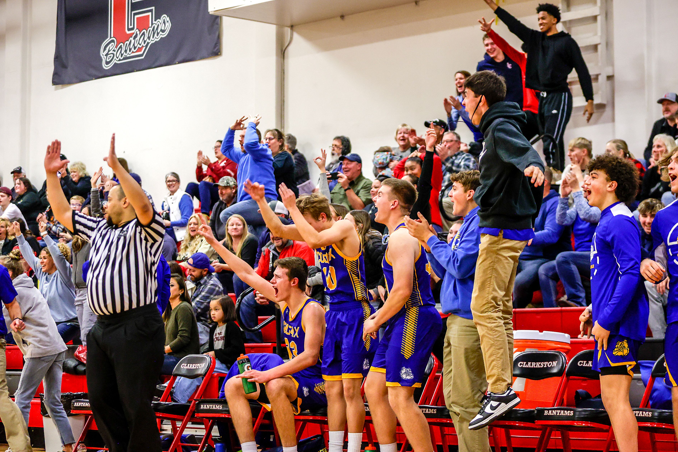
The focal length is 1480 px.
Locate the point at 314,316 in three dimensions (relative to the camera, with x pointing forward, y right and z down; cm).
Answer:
(1093, -18, 67)

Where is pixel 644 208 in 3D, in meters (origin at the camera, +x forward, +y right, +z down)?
(12.09, 2.50, -0.15)

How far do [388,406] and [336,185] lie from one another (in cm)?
976

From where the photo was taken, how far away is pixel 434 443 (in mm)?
10173

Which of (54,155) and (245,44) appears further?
(245,44)

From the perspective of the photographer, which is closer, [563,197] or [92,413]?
[92,413]

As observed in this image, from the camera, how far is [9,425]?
12.8 metres

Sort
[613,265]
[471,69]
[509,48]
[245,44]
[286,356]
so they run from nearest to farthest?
[613,265], [286,356], [509,48], [471,69], [245,44]

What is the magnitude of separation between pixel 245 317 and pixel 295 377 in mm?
3890

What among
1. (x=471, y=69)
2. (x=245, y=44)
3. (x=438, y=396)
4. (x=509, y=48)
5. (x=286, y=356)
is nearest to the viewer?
(x=438, y=396)

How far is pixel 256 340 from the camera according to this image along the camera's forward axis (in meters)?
14.5

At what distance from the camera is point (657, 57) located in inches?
685

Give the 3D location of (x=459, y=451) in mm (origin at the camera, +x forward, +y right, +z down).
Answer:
(8259, 673, 1261)

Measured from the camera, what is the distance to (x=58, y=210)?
8.88 meters

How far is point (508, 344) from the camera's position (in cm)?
816

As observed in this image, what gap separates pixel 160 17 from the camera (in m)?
27.4

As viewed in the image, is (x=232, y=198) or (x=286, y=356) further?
(x=232, y=198)

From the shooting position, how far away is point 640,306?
8.00 m

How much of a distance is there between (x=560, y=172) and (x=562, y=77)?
3.88 feet

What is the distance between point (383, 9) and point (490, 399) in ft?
51.6

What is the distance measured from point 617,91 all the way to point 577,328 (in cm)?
646

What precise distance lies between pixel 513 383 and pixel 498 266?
315 centimetres

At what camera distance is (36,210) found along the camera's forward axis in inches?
1004
